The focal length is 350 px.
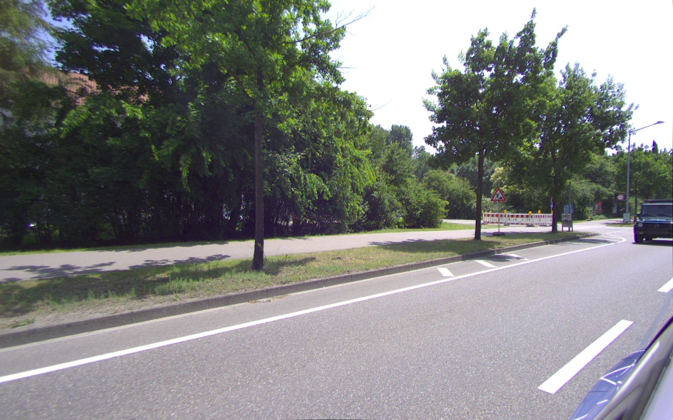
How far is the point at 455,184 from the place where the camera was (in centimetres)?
4828

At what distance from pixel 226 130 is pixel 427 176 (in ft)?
139

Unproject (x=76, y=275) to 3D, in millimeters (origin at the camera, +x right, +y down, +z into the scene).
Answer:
(-4647, 1218, 6319)

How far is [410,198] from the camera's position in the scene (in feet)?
81.4

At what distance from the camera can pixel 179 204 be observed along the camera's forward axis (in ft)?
49.6

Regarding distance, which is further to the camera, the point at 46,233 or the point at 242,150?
the point at 46,233

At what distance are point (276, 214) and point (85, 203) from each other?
914cm

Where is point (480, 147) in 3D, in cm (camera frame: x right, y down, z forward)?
(557, -212, 1302)

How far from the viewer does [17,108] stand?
43.8 ft

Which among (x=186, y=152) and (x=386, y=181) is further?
(x=386, y=181)

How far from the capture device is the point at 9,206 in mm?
11826

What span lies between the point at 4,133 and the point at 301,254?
10.4 m

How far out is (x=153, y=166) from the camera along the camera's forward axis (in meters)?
11.1

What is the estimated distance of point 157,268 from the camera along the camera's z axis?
278 inches

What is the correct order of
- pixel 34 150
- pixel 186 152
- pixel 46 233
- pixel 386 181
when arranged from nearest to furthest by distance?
pixel 186 152 → pixel 34 150 → pixel 46 233 → pixel 386 181

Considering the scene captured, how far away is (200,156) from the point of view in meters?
11.2

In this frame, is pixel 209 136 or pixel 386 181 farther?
pixel 386 181

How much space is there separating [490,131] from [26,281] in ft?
44.9

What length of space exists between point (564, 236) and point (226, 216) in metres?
16.5

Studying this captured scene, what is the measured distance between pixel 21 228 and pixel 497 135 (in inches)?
715

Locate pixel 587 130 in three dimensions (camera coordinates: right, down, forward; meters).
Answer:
(14.86, -4.22, 20.24)

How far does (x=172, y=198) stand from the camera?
48.9 ft

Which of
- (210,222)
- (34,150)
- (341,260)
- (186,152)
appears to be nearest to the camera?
(341,260)
